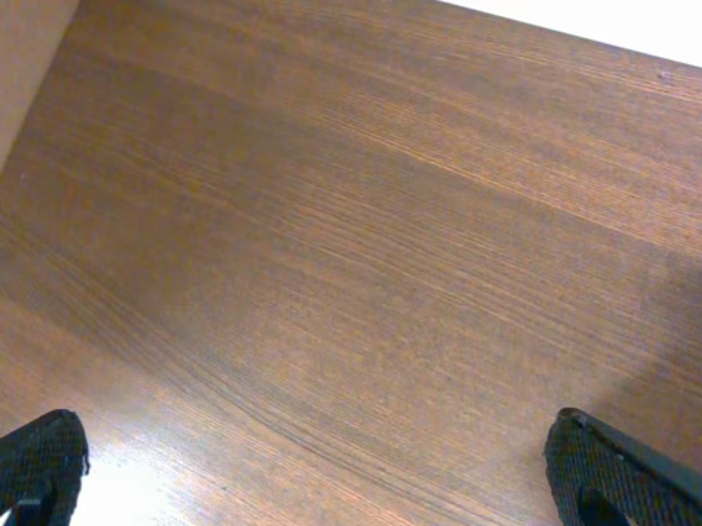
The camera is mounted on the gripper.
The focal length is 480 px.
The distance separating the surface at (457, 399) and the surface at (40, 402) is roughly 39.7 cm.
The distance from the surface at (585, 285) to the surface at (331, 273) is 20.7 cm.
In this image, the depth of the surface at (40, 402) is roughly 44.6 cm.
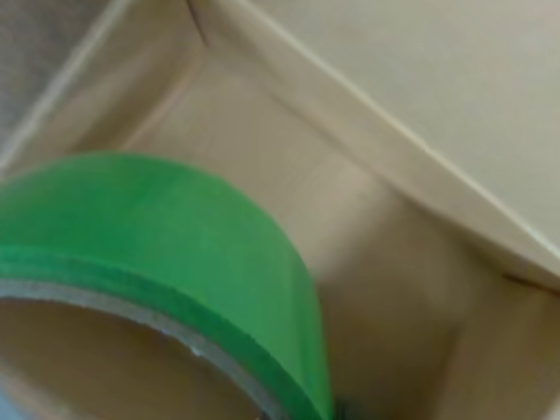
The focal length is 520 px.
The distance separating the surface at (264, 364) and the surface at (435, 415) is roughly 20.0 cm.
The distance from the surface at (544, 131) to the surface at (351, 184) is 10.0 cm.
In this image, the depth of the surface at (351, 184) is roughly 26.7 cm.
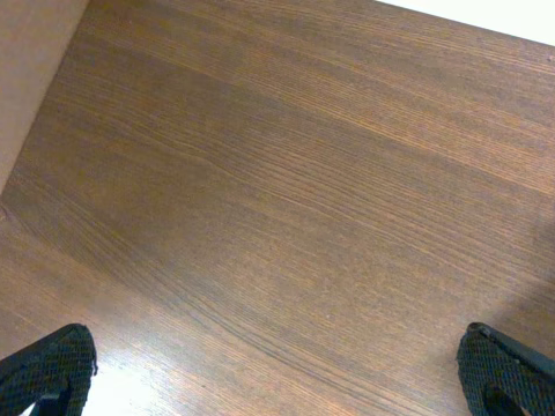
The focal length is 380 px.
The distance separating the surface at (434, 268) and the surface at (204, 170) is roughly 27.8 cm.
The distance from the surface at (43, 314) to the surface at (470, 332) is 52.3 cm.
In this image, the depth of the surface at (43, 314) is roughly 47.1 cm.
